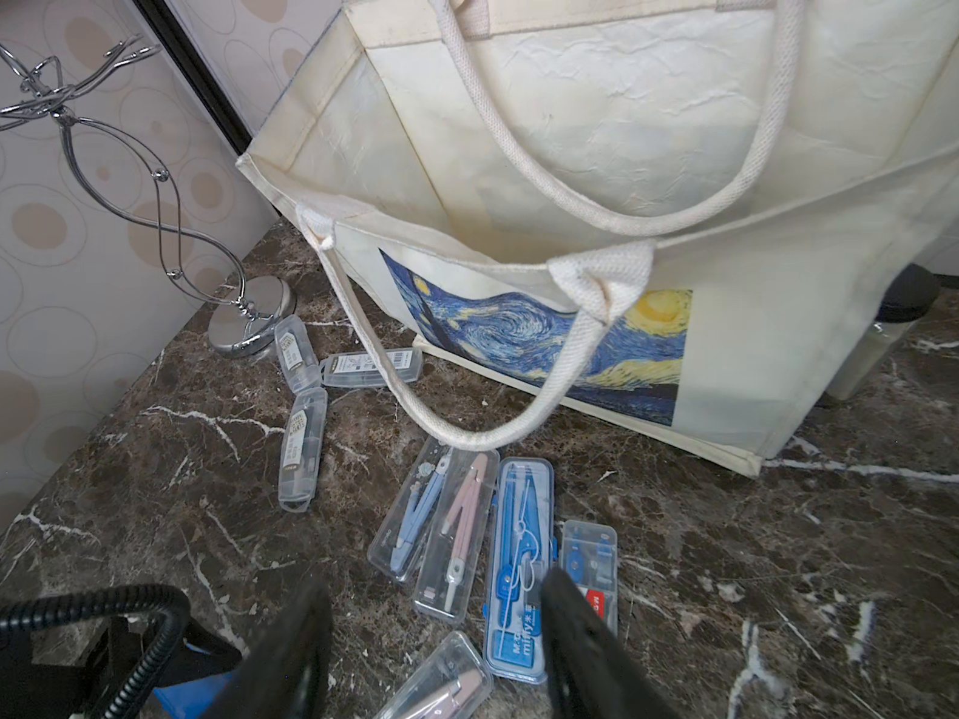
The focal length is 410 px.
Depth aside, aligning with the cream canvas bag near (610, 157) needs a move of thirteen centimetres to the right and eight centimetres up.
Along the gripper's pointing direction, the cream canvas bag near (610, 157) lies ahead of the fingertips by twenty-seven centimetres.
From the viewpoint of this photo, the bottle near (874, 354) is twenty-nine centimetres away.
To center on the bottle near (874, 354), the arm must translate right.
